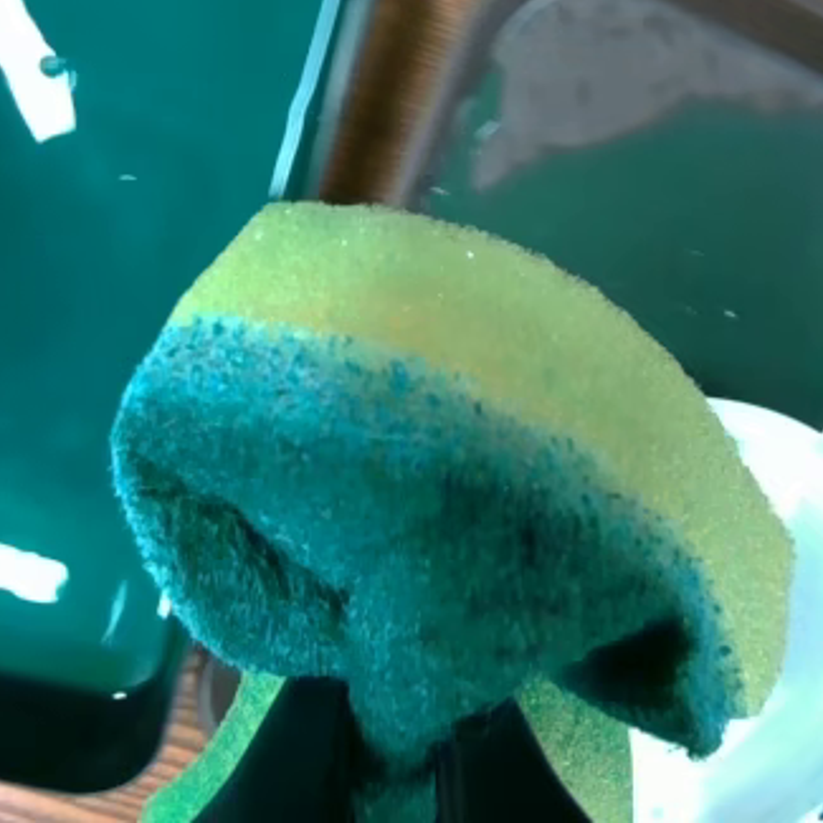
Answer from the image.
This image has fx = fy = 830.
the green sponge at (446, 507)_width	45 mm
true length of the green sponge at (446, 507)	64 mm
the green sponge at (446, 507) range from camera	71 mm
